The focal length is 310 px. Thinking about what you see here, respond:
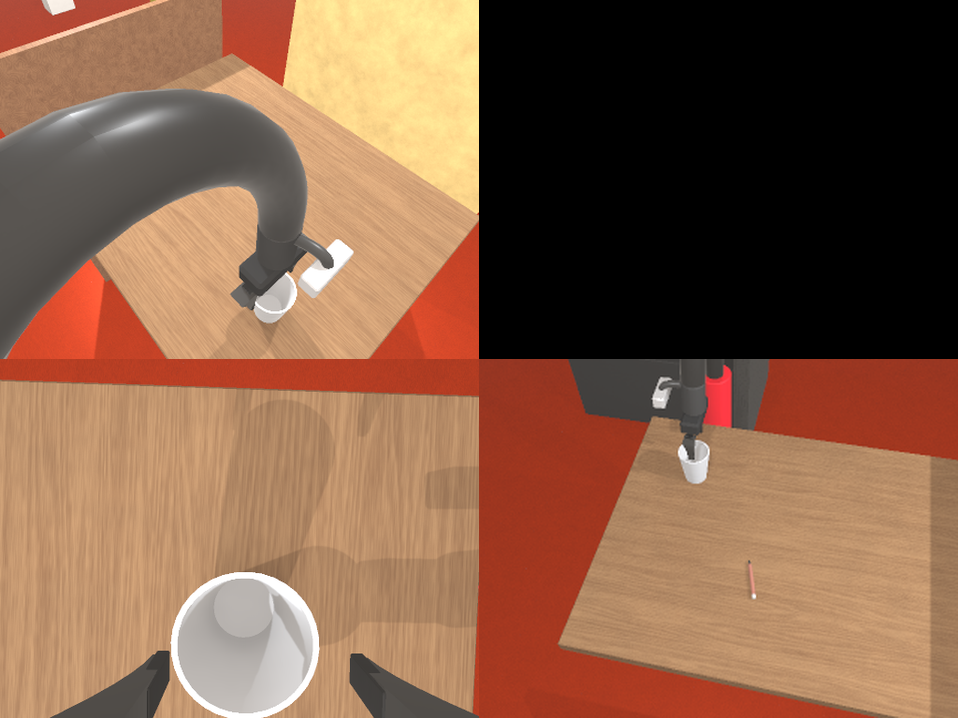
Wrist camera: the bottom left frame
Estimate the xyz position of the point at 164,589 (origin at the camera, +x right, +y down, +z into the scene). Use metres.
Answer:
(-0.056, 0.038, 0.234)

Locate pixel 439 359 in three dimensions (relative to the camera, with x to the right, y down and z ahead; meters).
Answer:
(0.700, -0.628, 1.093)

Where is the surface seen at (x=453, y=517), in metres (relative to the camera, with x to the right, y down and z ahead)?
(0.160, -0.016, 0.232)

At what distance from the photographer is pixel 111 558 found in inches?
9.21

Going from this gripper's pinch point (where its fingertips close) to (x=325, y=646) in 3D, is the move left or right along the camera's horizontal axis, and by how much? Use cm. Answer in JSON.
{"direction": "right", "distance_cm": 5.5}

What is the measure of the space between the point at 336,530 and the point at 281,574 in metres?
0.053

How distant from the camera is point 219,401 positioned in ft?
0.762

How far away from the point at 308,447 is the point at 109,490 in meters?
0.152

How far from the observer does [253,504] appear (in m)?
0.233

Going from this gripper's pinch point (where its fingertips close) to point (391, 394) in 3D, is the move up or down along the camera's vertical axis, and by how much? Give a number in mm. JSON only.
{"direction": "up", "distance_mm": 163}

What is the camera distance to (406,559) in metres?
0.233

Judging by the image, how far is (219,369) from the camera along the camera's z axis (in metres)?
1.098

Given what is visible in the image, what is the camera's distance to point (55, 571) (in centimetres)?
23.4

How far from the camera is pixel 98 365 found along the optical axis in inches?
43.32

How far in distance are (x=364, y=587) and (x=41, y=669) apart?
0.250m

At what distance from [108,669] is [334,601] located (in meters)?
0.177

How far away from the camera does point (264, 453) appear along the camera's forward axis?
23.2 cm

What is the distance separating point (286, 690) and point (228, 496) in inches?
5.36

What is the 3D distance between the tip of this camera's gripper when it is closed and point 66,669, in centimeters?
17.7

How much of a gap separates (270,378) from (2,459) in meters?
1.038

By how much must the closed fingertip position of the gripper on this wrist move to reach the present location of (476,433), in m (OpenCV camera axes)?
(0.167, -0.134, 0.096)

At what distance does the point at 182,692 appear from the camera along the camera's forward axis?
0.770 feet
